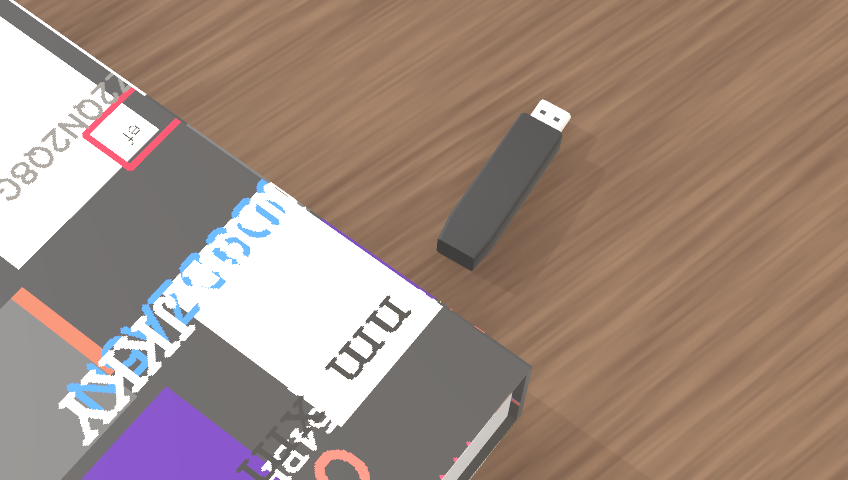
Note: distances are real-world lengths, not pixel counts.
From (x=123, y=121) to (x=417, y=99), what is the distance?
73 mm

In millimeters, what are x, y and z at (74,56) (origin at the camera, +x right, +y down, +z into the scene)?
(-76, -40, 341)

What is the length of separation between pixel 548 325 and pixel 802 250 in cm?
6.2

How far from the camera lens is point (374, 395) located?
307 mm

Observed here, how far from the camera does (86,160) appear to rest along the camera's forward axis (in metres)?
0.33

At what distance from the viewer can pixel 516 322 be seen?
34.6 cm

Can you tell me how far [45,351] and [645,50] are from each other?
0.16 m

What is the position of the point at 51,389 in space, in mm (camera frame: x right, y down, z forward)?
(-73, 29, 306)

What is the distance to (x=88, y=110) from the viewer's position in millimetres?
335

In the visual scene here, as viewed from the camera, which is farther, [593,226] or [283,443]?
[593,226]

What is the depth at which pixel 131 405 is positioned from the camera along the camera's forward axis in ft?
1.00

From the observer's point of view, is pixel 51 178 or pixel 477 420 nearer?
pixel 477 420

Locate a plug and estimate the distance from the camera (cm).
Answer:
(502, 185), 35.3 cm

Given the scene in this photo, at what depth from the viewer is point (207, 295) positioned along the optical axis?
1.037ft

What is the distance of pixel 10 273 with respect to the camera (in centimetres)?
31.7

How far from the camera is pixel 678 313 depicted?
1.142ft

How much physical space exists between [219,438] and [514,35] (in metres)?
0.13

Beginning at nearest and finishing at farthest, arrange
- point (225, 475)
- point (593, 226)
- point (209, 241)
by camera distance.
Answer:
point (225, 475)
point (209, 241)
point (593, 226)
